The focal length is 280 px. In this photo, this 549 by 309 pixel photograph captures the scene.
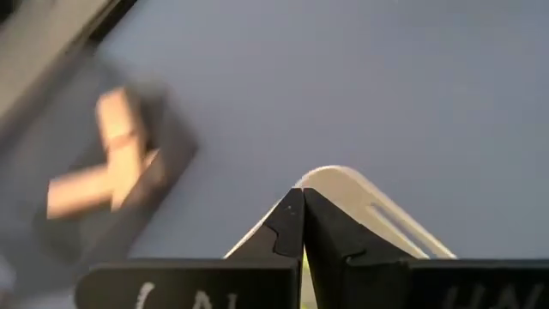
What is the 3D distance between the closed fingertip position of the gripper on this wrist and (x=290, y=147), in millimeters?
172

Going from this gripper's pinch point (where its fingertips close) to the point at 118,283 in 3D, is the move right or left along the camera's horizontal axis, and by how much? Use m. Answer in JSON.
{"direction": "left", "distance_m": 0.031}

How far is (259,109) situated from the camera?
299mm

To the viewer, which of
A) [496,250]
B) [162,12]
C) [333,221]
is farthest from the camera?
[162,12]

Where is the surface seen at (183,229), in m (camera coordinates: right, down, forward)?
(-0.089, 0.069, 0.263)

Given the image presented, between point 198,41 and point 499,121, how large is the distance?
339 millimetres

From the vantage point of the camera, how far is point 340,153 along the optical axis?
271mm

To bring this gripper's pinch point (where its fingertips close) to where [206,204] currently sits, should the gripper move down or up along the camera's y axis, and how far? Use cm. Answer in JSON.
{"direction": "down", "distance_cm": 2.7}

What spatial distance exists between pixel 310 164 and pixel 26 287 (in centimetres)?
29.3

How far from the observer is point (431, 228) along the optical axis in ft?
0.78

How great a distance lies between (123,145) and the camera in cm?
26.8

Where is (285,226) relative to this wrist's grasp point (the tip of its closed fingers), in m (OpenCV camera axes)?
(-0.008, -0.001, -0.035)

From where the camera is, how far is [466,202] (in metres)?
0.24

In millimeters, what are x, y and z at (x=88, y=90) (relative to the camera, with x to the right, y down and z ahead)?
(-229, -81, 336)

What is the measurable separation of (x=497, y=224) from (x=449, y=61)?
169 mm

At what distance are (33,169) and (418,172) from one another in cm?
40.0

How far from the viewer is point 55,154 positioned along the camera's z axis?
30.6cm

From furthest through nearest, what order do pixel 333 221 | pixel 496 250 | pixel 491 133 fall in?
pixel 491 133 > pixel 496 250 > pixel 333 221

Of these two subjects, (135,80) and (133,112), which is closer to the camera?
(133,112)

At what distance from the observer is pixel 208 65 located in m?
0.33

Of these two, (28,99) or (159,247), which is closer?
(159,247)

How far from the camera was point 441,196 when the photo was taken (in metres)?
0.24

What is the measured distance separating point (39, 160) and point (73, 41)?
0.16 meters

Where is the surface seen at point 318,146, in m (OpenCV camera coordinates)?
(0.042, -0.011, 0.276)

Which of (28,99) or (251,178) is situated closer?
(251,178)

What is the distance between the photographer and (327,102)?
11.50 inches

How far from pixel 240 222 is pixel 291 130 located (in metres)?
0.10
